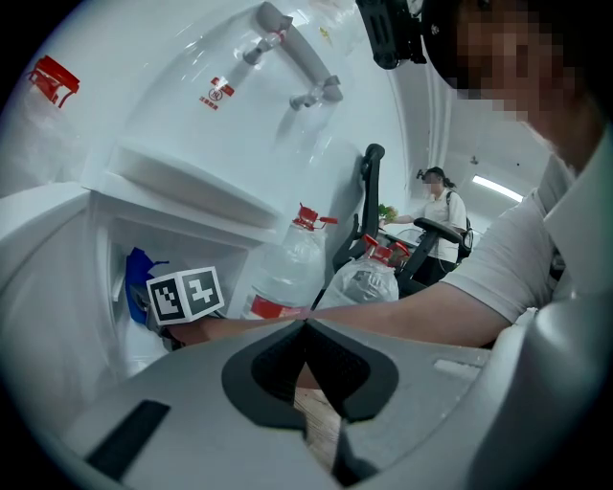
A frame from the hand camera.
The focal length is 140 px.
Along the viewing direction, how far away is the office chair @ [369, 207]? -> ~710 millimetres
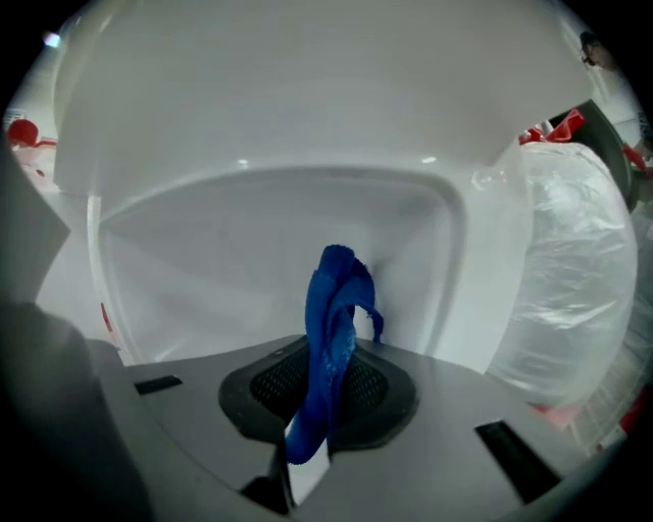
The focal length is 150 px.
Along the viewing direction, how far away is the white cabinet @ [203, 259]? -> ~190 millimetres
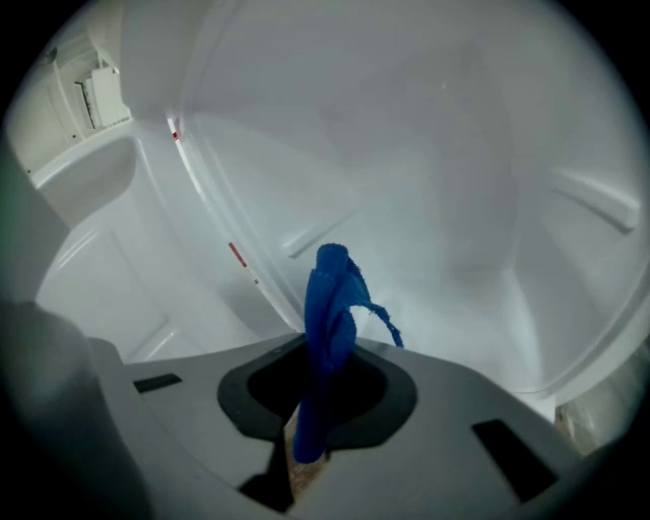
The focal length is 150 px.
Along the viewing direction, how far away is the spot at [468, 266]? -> ~160 millimetres
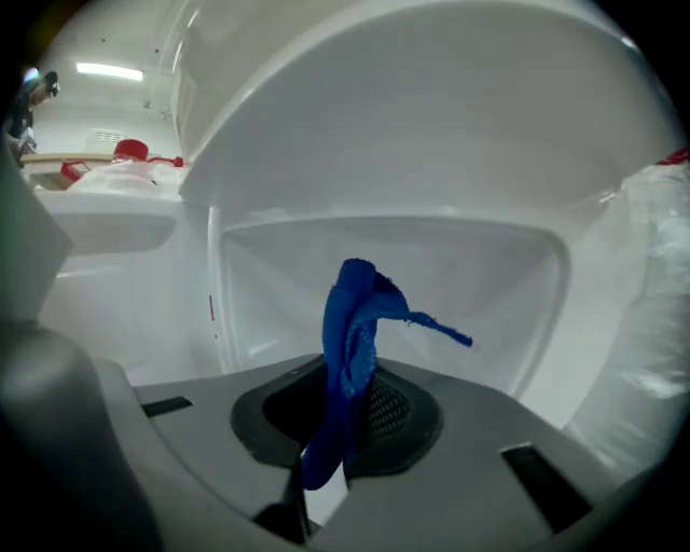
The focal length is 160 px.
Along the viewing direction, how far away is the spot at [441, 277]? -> ~186 millimetres
